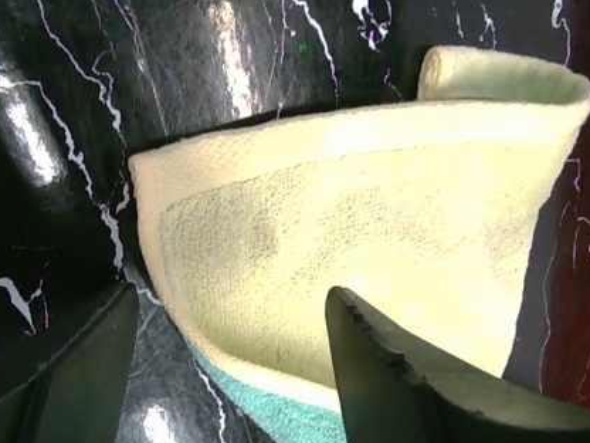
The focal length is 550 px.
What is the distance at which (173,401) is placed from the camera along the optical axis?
17.0 centimetres

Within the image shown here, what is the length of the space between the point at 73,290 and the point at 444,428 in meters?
0.104

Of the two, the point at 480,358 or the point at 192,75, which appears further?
the point at 480,358

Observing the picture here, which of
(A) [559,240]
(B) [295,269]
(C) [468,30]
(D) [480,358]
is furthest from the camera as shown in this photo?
(A) [559,240]

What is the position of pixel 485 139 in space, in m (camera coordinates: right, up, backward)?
(0.062, 0.027, -0.188)

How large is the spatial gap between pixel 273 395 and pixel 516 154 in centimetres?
11.5

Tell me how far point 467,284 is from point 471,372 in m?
0.133

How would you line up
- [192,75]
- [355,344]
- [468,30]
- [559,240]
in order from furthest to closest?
[559,240], [468,30], [192,75], [355,344]

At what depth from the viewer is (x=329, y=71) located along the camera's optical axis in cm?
16.4

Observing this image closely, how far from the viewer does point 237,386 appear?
6.48 inches

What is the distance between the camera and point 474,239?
211 mm

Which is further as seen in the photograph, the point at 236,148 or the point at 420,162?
the point at 420,162

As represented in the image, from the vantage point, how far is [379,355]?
96mm

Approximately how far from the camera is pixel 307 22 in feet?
0.505

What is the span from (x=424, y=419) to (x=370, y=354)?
0.028 metres

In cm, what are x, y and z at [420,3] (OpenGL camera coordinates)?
(3.8, 6.7, -17.6)

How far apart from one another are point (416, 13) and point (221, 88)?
0.233ft

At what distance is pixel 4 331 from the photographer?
13.1cm

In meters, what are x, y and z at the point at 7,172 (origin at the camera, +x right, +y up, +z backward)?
(-0.065, 0.011, -0.120)

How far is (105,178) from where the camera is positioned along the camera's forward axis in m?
0.134

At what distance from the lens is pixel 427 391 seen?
80 millimetres

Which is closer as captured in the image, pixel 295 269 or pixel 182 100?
pixel 182 100

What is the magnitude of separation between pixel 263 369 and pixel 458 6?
0.132m
